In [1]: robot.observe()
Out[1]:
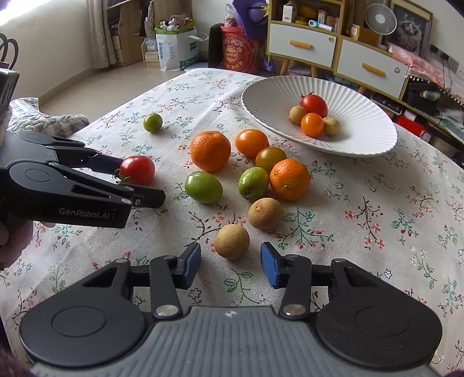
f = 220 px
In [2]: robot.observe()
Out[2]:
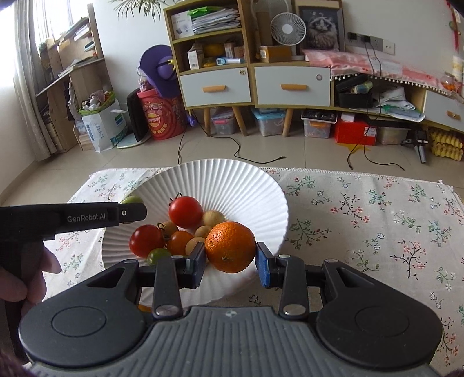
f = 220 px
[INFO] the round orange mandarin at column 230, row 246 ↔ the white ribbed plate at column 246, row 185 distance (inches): 6
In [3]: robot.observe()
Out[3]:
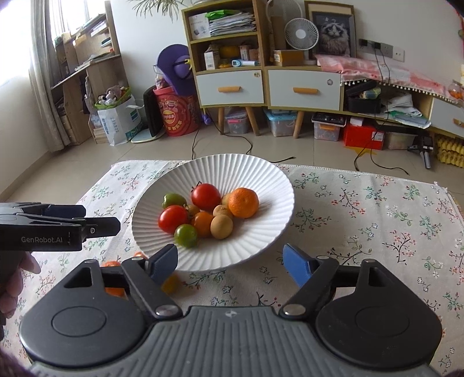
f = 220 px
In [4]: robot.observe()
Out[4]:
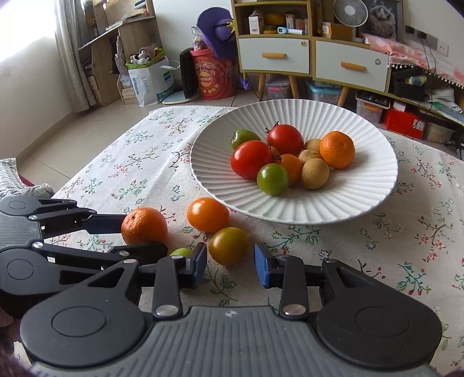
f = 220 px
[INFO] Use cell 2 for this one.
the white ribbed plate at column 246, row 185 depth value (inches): 10
